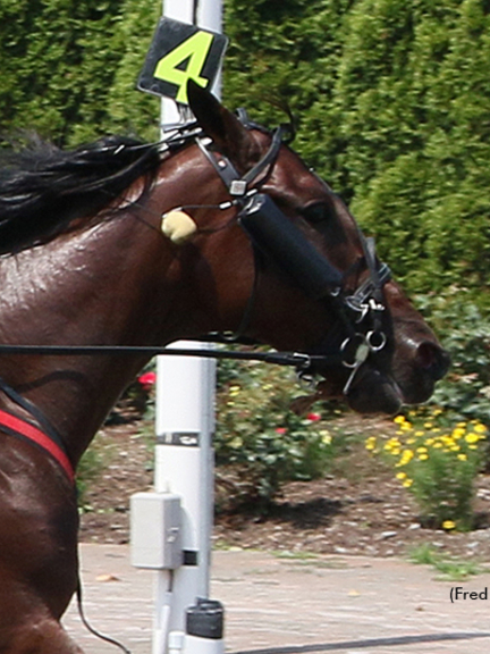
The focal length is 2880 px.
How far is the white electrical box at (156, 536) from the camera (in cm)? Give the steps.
Endpoints: (156, 492), (156, 569)
Real span ≈ 26.7 cm
Span in pixels = 569 − 492 = 77 px
Distance = focal length × real span ÷ span in pixels = 2880 × 26.7 ÷ 77 = 998.6 cm
